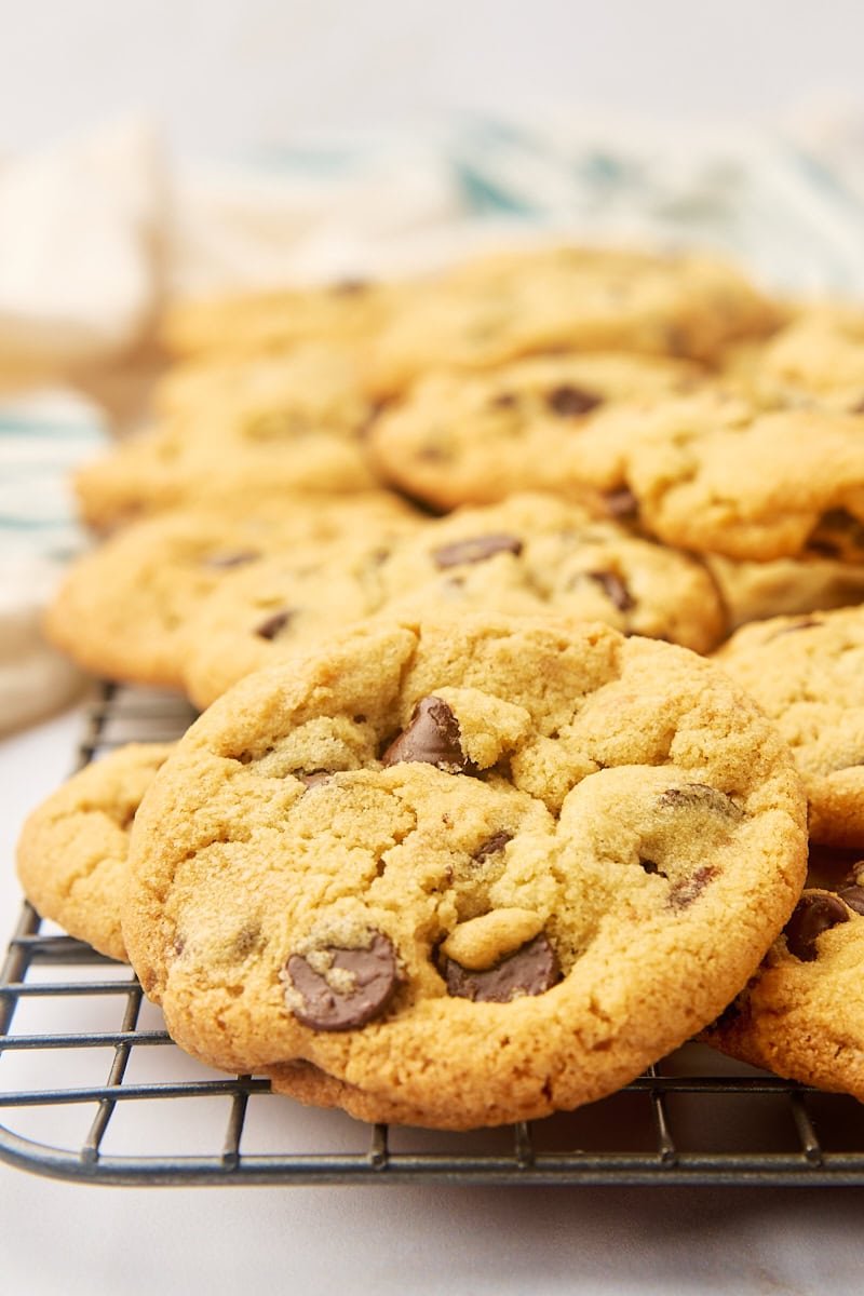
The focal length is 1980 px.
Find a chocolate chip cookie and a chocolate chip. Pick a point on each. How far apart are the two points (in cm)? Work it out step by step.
Chocolate chip cookie: at (466, 864), depth ~ 22.1 cm
Chocolate chip: at (507, 974), depth ~ 21.3 cm
Offset across the image ~ 1.2 cm
Depth offset = 22.1 - 21.3 = 0.8 cm
Distance = sqrt(offset across the image**2 + depth offset**2) = sqrt(1.2**2 + 0.8**2) = 1.4 cm
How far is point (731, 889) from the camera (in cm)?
21.5
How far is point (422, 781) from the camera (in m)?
0.228
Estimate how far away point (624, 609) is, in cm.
27.7
